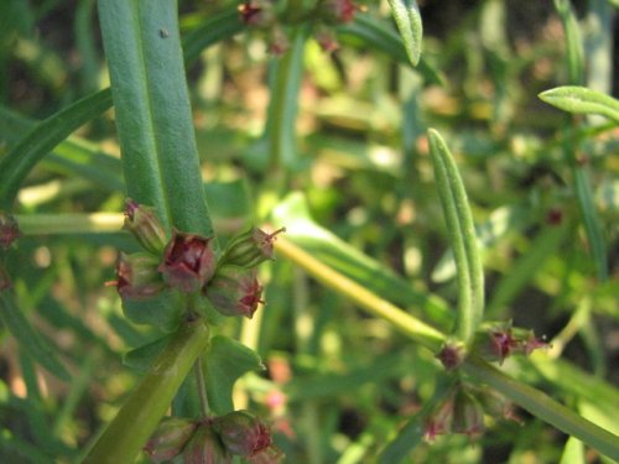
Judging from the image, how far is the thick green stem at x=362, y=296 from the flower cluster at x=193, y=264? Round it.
Close to 1 in.

